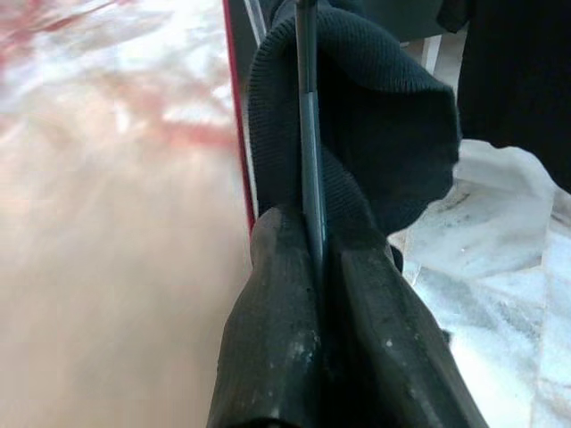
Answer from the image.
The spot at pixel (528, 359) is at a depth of 0.731 m.
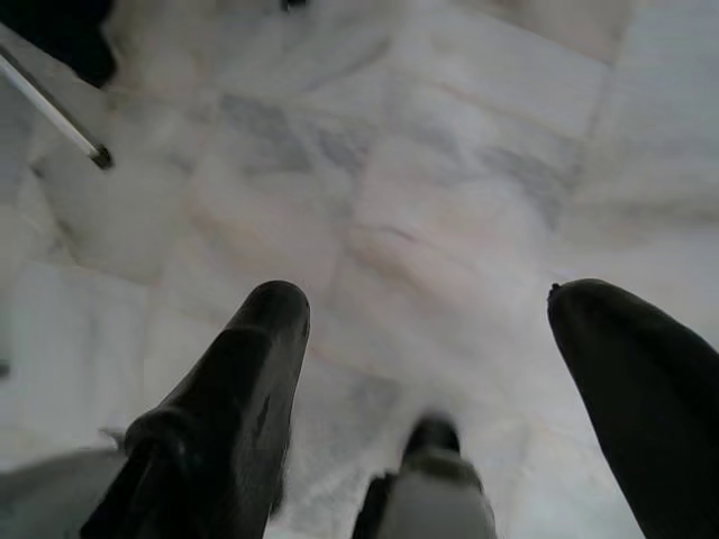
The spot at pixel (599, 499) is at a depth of 0.569 m.
